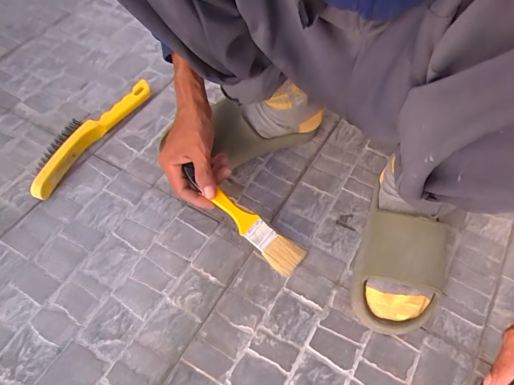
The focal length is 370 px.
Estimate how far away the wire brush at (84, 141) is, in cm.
58.0
